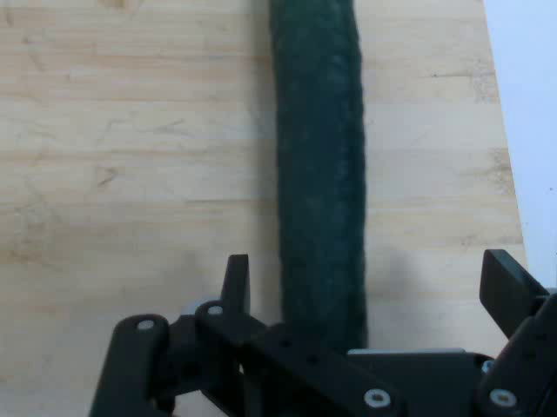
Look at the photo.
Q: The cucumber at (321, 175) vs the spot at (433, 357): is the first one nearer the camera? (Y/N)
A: N.
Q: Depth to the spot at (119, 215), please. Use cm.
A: 21.9 centimetres.
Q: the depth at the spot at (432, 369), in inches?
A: 4.4 inches.
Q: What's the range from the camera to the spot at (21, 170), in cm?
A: 22.0 centimetres.
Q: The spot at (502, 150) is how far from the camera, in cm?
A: 24.6 centimetres.
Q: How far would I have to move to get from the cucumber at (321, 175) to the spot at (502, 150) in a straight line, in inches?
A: 4.1 inches.
